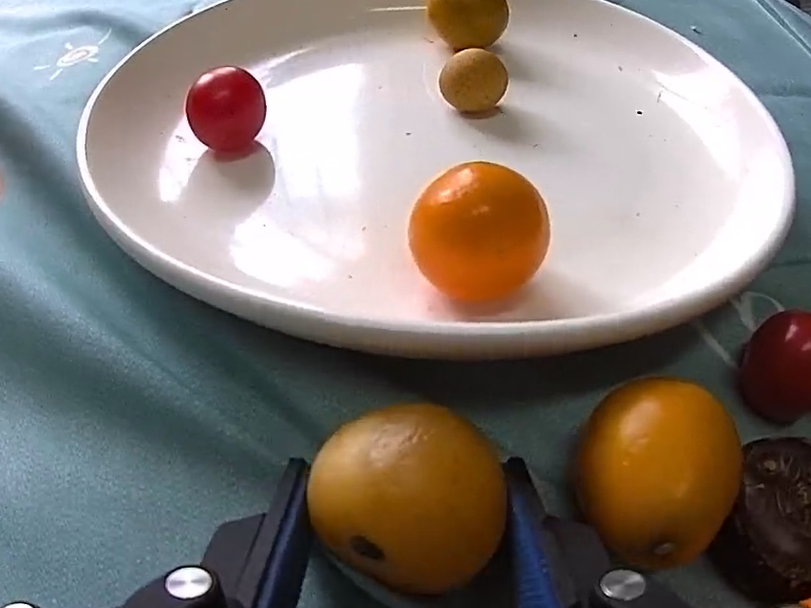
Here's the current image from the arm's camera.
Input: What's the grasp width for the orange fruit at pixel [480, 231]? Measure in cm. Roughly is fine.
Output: 4
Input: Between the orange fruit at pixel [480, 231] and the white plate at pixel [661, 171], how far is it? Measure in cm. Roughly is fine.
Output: 11
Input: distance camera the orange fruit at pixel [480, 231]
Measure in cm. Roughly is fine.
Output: 14
